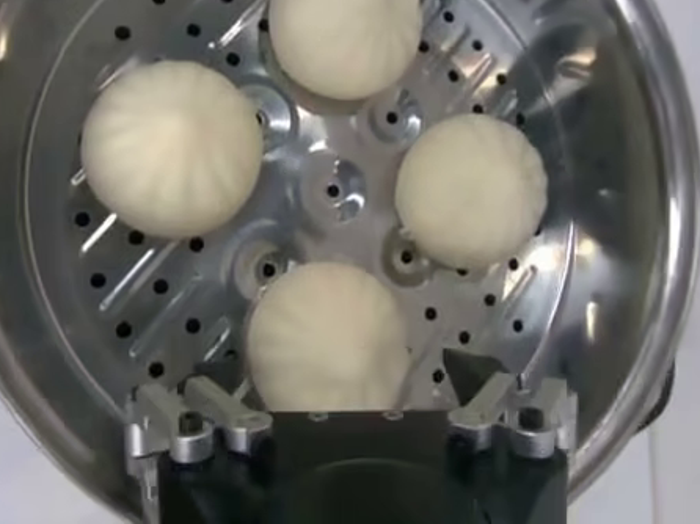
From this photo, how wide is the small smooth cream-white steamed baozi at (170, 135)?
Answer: 7.3 centimeters.
